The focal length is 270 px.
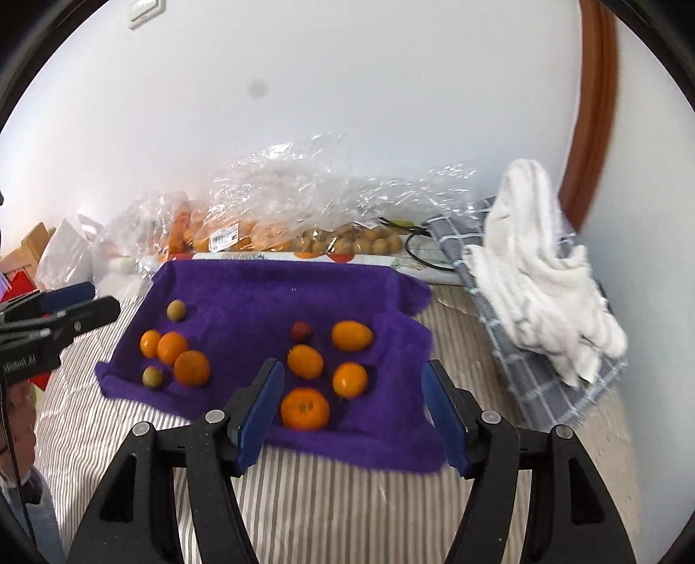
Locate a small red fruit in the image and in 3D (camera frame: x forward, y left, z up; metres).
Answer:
(299, 331), at (0.279, 0.056, -0.038)

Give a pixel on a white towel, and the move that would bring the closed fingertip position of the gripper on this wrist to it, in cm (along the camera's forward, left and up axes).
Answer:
(537, 277), offset (9.9, -19.0, 5.5)

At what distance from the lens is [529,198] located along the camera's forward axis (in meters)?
0.24

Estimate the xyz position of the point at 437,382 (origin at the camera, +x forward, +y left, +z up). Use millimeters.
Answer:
(92, -31, -32)

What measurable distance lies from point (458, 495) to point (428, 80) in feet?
1.70

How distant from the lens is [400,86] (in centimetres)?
30.8

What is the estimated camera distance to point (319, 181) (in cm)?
35.9

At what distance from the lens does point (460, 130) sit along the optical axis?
0.35 m

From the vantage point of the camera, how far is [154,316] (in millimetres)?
291

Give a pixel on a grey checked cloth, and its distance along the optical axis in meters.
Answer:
(533, 381), 0.216 meters

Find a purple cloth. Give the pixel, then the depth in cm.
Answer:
[269,303], 32.3 cm

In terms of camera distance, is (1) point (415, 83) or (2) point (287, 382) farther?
(1) point (415, 83)

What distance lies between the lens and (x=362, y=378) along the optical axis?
23.2 centimetres

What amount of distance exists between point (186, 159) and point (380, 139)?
34.8 cm

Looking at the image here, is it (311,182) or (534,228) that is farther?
(311,182)

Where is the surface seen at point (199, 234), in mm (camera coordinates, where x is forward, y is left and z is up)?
(380, 251, 100)

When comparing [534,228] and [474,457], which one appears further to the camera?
[534,228]

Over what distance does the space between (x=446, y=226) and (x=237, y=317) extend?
29.5 cm

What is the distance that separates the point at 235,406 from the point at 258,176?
15.30 inches

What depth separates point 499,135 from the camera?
347mm

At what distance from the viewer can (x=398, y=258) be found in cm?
34.8
